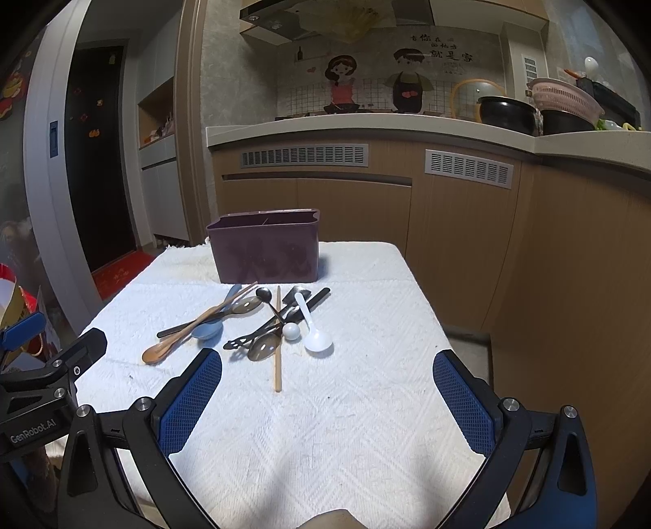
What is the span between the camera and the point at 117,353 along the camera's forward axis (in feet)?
0.832

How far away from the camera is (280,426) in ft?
0.644

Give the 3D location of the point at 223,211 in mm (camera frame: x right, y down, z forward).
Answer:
(-531, -333, 1183)

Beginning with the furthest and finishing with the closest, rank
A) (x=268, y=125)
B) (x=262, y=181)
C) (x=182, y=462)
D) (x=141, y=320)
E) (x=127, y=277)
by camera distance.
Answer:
(x=127, y=277), (x=262, y=181), (x=268, y=125), (x=141, y=320), (x=182, y=462)

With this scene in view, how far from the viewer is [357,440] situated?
184mm

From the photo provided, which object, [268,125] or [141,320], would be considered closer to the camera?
[141,320]

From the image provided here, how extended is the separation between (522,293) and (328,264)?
24.84 inches

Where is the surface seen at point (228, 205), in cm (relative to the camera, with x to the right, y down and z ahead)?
(-48.8, -35.1, 115.0)

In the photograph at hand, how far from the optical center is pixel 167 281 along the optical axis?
0.427 metres

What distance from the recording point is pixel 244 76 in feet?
3.383

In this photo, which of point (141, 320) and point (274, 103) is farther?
point (274, 103)

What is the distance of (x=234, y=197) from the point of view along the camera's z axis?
3.640 feet

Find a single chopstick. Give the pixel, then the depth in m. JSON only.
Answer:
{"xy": [278, 342], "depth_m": 0.295}

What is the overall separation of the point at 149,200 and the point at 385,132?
2.117 meters

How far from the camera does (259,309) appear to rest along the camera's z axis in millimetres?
359

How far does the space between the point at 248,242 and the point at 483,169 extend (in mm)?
705

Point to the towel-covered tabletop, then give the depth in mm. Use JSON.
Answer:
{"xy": [346, 427], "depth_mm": 196}

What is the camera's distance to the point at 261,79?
3.777ft

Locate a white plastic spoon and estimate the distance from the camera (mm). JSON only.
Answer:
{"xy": [315, 336], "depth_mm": 297}

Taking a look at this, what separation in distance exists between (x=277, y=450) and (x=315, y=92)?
1640 mm
